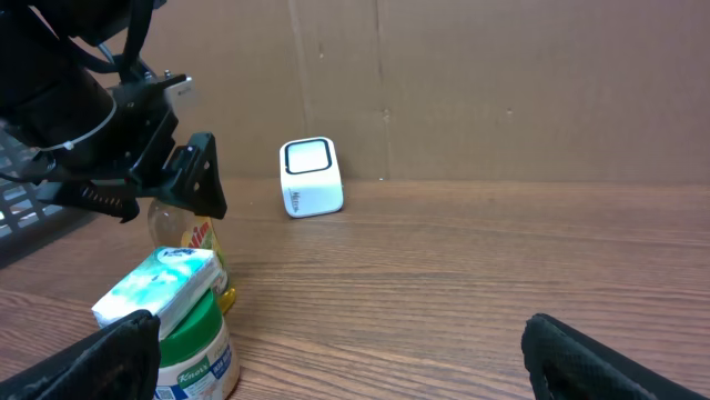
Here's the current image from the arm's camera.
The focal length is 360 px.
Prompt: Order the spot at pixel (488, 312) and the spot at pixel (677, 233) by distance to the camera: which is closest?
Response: the spot at pixel (488, 312)

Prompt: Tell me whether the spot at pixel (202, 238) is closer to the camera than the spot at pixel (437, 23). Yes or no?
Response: yes

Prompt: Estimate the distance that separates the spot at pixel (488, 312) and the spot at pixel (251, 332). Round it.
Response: approximately 23 cm

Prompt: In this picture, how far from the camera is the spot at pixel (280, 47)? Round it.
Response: approximately 61 cm

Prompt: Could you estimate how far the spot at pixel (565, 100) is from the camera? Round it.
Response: approximately 51 cm

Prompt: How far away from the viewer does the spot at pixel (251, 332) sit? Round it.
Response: approximately 35 cm

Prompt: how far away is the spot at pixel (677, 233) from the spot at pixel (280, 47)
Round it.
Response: approximately 61 cm

